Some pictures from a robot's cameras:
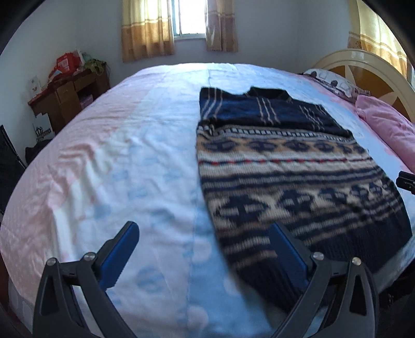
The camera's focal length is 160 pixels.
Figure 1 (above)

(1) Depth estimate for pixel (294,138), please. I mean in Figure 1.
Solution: 286 mm
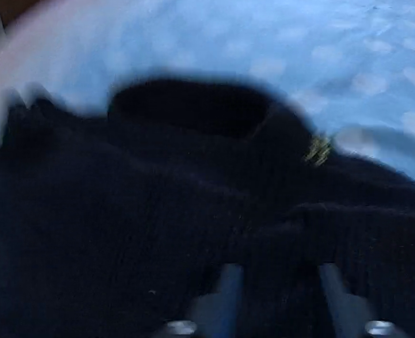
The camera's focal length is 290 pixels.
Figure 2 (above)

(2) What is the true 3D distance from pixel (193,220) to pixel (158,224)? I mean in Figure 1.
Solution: 42 mm
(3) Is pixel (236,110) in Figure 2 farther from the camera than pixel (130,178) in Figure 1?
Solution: no
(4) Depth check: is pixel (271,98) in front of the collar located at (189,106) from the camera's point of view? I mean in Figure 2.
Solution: yes
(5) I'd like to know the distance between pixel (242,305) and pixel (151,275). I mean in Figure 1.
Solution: 98 mm
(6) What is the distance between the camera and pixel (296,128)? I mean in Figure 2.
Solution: 138 mm
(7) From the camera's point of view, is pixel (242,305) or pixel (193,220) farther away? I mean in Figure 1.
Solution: pixel (193,220)
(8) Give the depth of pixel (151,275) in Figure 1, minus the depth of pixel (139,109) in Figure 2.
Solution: -40 mm
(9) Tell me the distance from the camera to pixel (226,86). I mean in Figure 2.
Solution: 157 mm
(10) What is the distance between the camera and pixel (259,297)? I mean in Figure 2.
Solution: 108 mm
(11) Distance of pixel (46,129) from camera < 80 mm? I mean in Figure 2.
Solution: no
